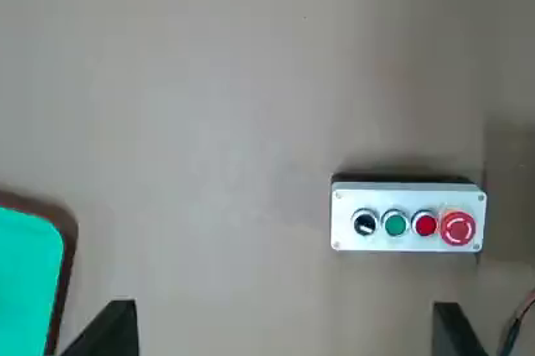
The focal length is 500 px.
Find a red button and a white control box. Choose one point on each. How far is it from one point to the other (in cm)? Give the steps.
Red button: at (458, 227), depth ~ 54.0 cm
White control box: at (383, 217), depth ~ 55.1 cm
Gap across the image ~ 8.0 cm
Depth gap = 55.1 - 54.0 = 1.1 cm
Straight-line distance = sqrt(gap across the image**2 + depth gap**2) = sqrt(8.0**2 + 1.1**2) = 8.1 cm
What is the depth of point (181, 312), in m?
0.656
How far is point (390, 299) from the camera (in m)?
0.649
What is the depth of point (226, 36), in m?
0.583
